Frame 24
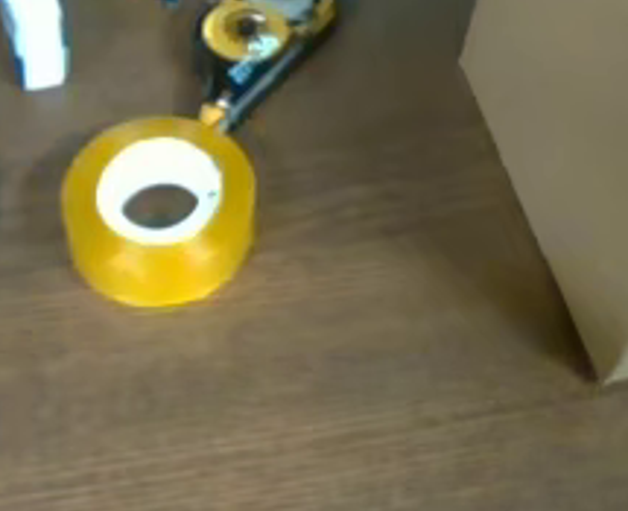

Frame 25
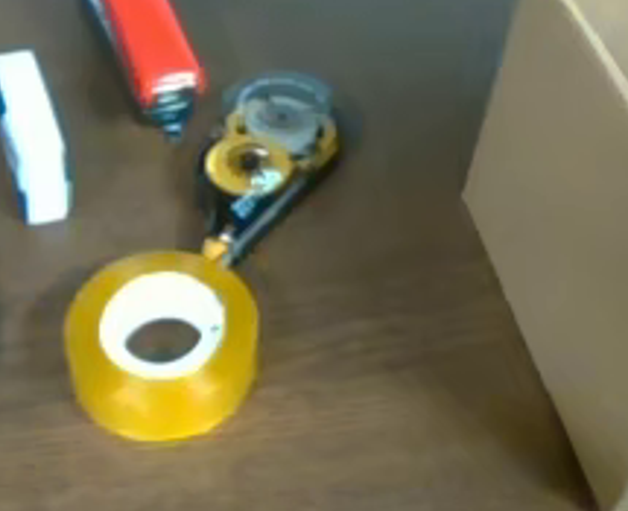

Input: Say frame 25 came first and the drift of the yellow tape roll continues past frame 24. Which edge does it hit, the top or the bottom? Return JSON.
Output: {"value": "the top"}
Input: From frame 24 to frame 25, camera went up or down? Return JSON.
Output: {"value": "up"}
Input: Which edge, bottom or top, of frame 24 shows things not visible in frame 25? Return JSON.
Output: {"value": "bottom"}
